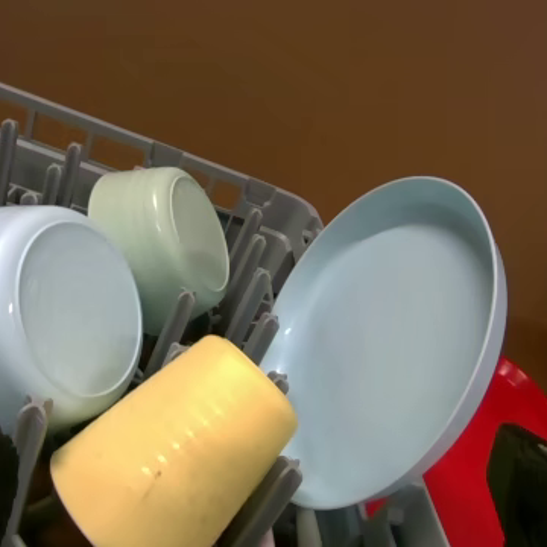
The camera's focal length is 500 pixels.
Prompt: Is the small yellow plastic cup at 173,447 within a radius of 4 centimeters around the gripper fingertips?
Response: no

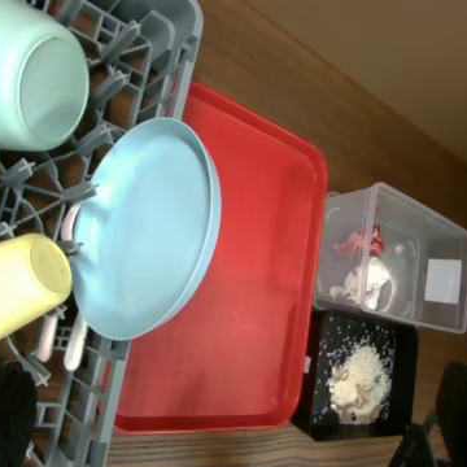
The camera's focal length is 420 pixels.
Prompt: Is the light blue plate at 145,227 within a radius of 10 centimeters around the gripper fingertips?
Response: no

